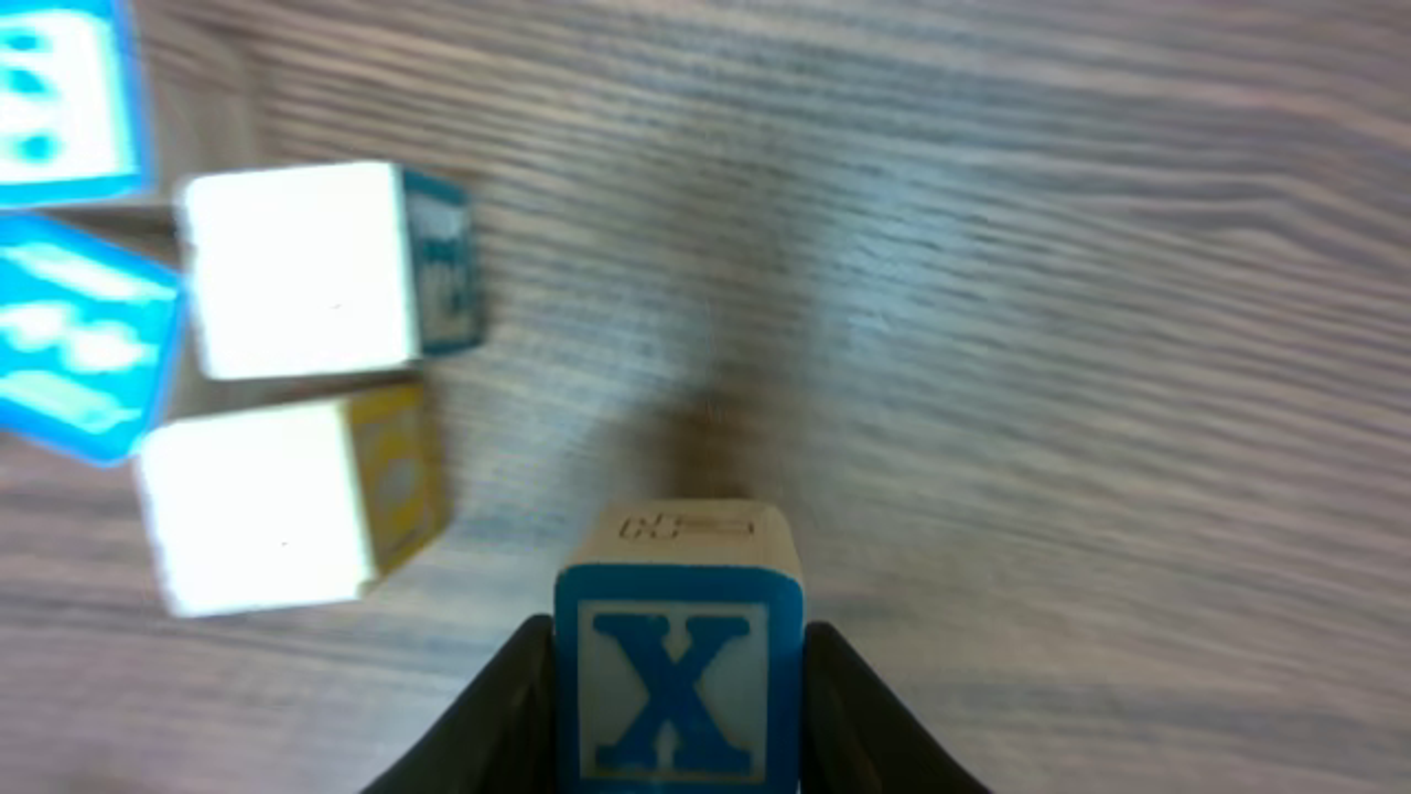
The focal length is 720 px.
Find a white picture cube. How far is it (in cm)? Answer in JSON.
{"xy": [336, 285], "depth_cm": 10.5}
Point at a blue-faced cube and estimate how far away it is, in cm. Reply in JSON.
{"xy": [677, 594], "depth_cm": 8.1}
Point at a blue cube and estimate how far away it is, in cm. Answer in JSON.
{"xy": [76, 146], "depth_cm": 10.3}
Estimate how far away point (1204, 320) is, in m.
0.128
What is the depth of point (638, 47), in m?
0.126
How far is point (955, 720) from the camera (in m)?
0.140
